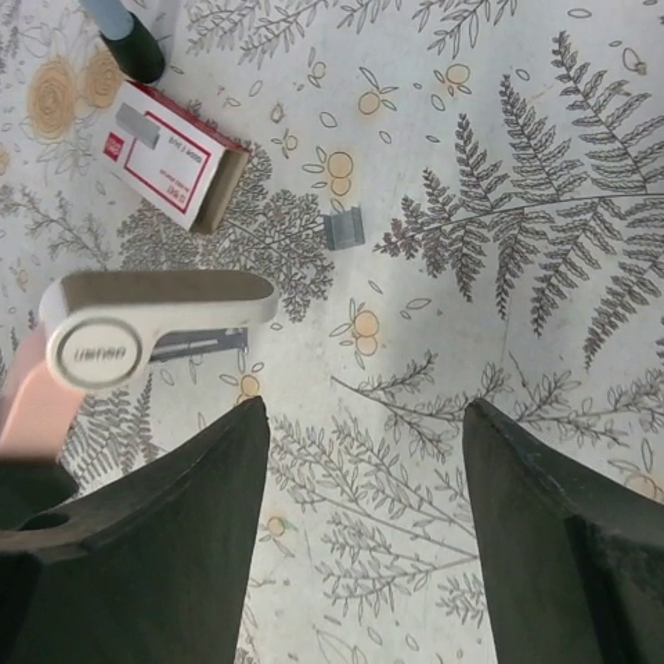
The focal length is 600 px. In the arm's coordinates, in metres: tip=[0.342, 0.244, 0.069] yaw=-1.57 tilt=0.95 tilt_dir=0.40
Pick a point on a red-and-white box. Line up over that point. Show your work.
Red-and-white box: pixel (176, 159)
Going straight down, the gripper lands at: (456, 387)
Gap right in the image ≈ -0.111 m
Gap up in the image ≈ 0.089 m
Image right, in the arm's axes = (cos(yaw), sin(yaw)) = (cos(-1.57), sin(-1.57)) = (0.001, -1.000)
Image up, in the arm's axes = (-sin(yaw), cos(yaw)) = (1.000, 0.001)
Move = gap right * image right + gap up * image up = -0.111 * (0.001, -1.000) + 0.089 * (1.000, 0.001) = (0.089, 0.111) m
New position = tip + move = (0.342, 0.244) + (0.089, 0.111) = (0.431, 0.355) m
Length of the move = sqrt(0.089^2 + 0.111^2) = 0.142 m
Lined up to begin with (within 0.02 m)? 0.142 >= 0.02, so no
